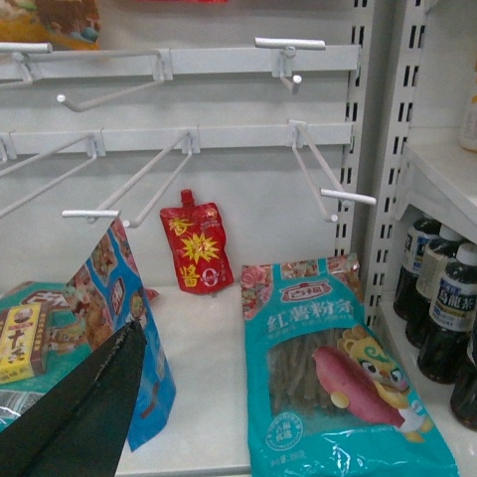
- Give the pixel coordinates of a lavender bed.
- not in the image
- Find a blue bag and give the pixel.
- 117,299
